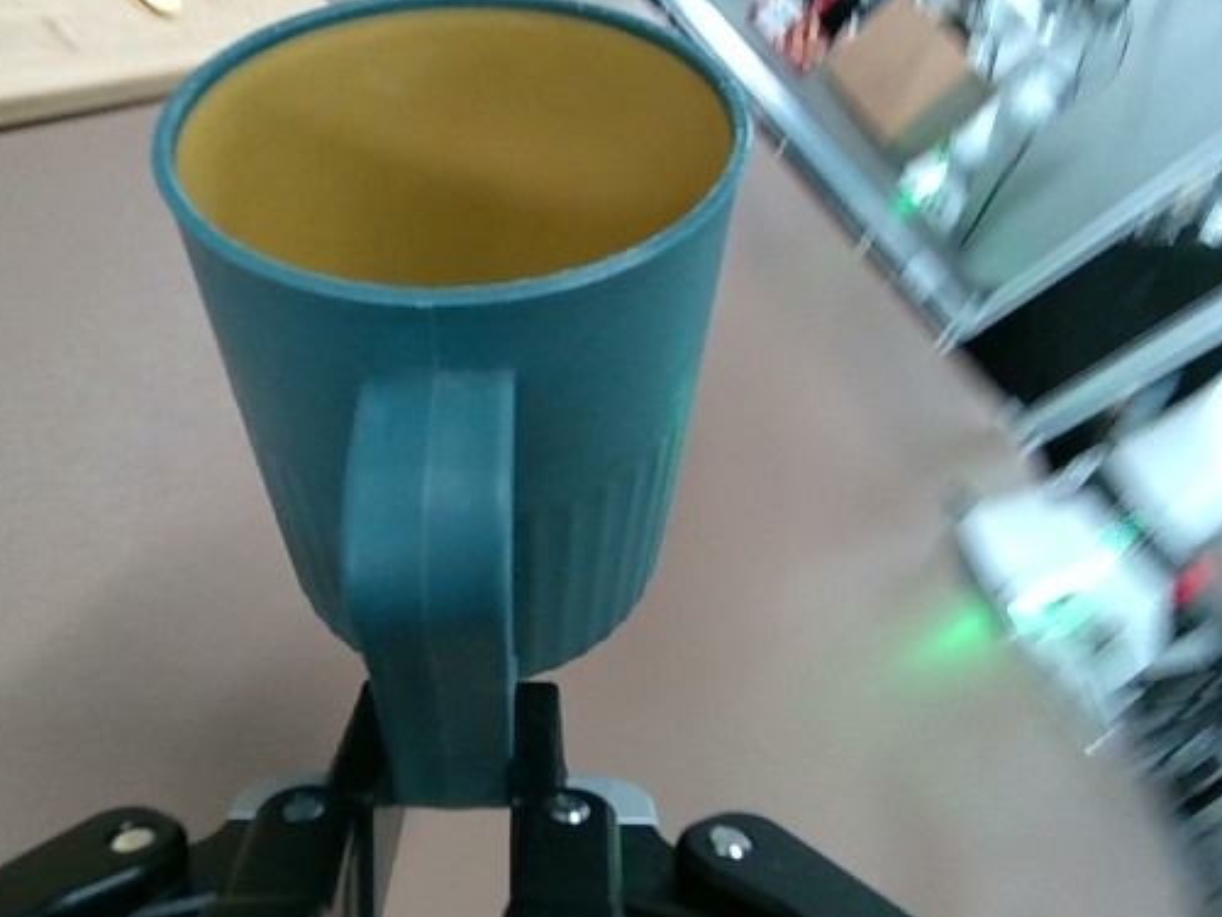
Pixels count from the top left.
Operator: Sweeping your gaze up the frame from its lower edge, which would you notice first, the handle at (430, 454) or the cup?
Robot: The handle
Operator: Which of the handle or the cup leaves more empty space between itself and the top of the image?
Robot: The handle
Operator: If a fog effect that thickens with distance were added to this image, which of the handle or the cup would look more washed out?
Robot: The cup
